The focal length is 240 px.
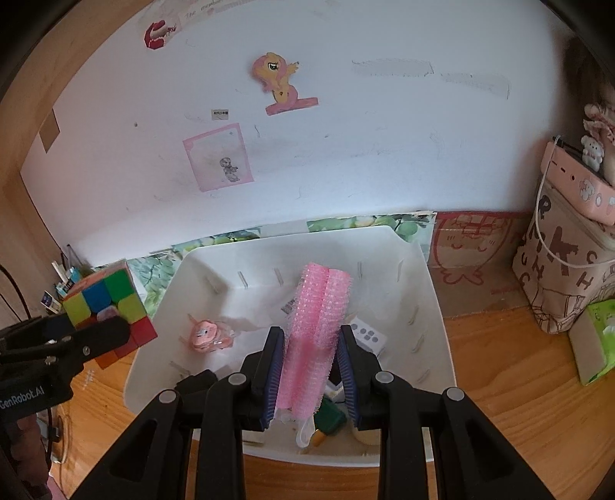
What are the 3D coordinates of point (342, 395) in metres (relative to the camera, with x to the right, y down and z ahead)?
(0.031, 0.123, 0.212)

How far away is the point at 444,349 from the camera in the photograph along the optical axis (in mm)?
158

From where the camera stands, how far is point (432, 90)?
0.507ft

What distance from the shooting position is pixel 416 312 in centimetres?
24.7

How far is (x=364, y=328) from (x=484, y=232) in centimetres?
21.7

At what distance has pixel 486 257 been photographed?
0.292 meters

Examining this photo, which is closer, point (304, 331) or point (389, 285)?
point (304, 331)

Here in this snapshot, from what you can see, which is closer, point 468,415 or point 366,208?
point 468,415

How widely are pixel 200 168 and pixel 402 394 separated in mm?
279

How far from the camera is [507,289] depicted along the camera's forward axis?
0.260 metres

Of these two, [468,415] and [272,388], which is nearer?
[468,415]

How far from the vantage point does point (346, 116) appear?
189 millimetres

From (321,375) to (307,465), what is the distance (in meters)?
0.154

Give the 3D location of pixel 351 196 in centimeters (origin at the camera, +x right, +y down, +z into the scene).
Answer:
(4.4, -8.3, 25.2)

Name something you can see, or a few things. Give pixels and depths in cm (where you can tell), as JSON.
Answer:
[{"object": "white wall", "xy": [346, 162], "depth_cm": 22.4}, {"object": "green bottle", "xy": [331, 419], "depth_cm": 18.0}, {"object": "pink hair rollers", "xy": [315, 327], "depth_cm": 11.5}, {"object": "wooden desk", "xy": [519, 404]}]

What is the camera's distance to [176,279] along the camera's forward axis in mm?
288

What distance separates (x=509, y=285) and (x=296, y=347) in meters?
0.337

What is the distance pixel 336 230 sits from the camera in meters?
0.279
